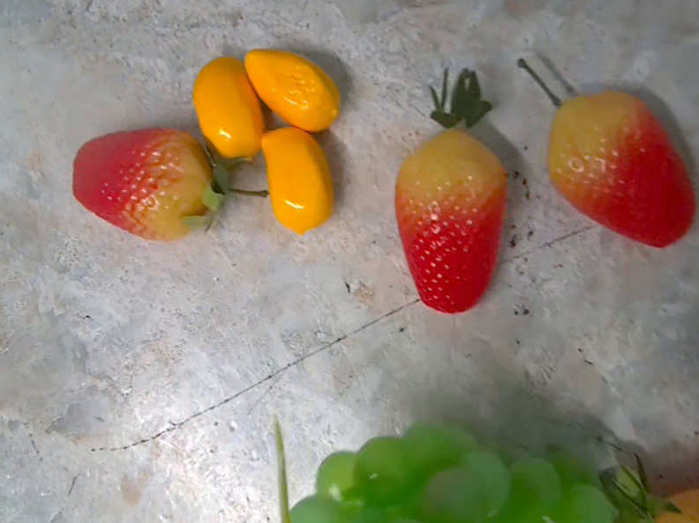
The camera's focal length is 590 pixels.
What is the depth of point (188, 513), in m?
0.242
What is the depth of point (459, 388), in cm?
23.1
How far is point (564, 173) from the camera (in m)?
0.205
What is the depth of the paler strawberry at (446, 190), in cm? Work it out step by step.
Physical size: about 3.8 cm
Edges: (396, 188), (505, 194)
Apparent size = sqrt((505 - 396)^2 + (194 - 188)^2) = 109 px
Depth = focal length * physical size / apparent size = 590 * 3.8 / 109 = 20.6 cm
